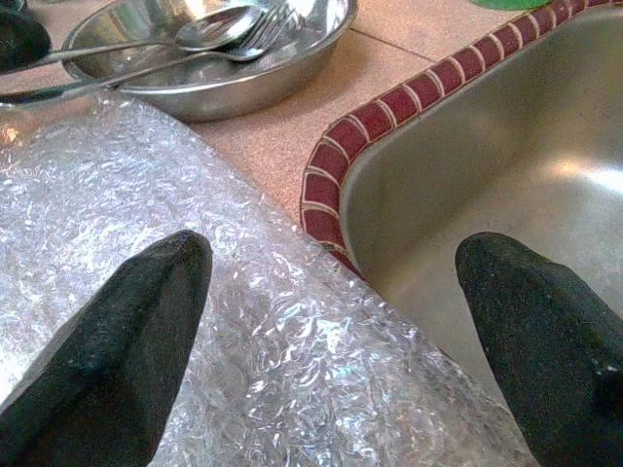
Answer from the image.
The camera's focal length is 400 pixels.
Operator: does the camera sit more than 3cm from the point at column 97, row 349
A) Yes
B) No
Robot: A
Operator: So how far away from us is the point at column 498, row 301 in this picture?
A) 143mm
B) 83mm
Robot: B
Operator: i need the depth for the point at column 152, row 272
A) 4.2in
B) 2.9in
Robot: B
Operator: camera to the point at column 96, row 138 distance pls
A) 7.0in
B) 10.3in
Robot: A
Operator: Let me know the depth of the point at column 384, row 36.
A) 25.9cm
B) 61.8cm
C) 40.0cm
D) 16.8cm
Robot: A
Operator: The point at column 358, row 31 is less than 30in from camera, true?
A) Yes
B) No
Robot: A
